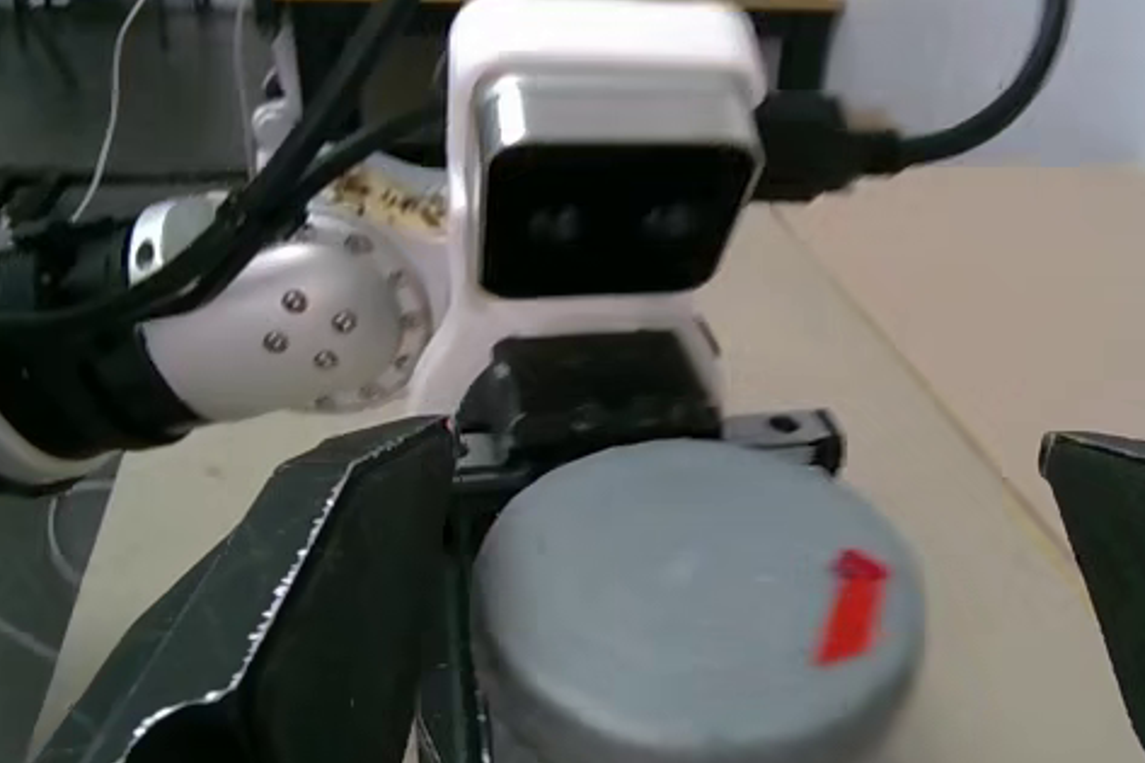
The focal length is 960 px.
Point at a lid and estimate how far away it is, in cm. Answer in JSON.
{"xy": [700, 614], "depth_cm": 9.4}
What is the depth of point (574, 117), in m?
0.13
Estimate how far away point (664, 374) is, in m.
0.16
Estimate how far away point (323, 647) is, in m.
0.07
